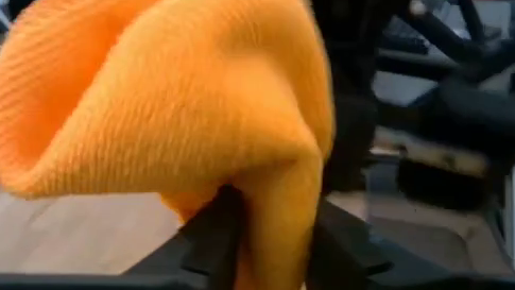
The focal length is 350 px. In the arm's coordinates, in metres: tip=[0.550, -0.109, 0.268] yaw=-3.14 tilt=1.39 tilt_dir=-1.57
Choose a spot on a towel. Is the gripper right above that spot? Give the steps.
Towel: pixel (157, 92)
Going straight down, the gripper lands at: (263, 209)
Error right in the image: about -0.026 m
Error up in the image: about -0.012 m, after correcting for the viewing angle (in raw pixels, the point is above the landing spot)
Image right, in the arm's axes = (cos(yaw), sin(yaw)) = (cos(-3.14), sin(-3.14)) = (-1.000, -0.002)
Image up, in the arm's axes = (-sin(yaw), cos(yaw)) = (0.002, -1.000)
Move = error right * image right + error up * image up = -0.026 * (-1.000, -0.002) + (-0.012) * (0.002, -1.000) = (0.026, 0.012) m
Goal = tip + move = (0.550, -0.109) + (0.026, 0.012) = (0.576, -0.097) m
Length of the move = sqrt(0.026^2 + 0.012^2) = 0.029 m
Lined up (within 0.02 m)? 0.029 >= 0.02, so no
